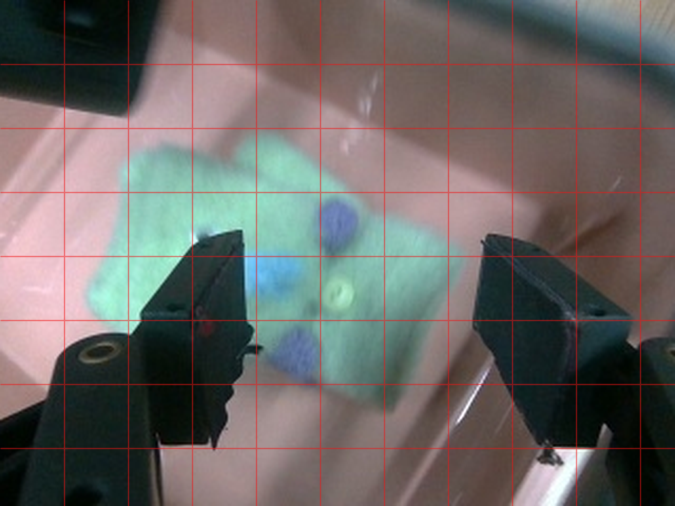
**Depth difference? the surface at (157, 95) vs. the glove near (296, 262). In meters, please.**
Roughly 0.079 m

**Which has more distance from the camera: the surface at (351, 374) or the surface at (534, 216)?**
The surface at (534, 216)

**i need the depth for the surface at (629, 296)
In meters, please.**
Roughly 0.124 m

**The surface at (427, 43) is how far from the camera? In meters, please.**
Roughly 0.135 m

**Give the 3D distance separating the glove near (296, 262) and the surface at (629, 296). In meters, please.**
Roughly 0.093 m

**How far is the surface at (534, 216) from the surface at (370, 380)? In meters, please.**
Roughly 0.092 m

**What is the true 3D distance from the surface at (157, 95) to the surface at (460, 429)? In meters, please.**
Roughly 0.202 m

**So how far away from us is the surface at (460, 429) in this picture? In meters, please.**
Roughly 0.163 m

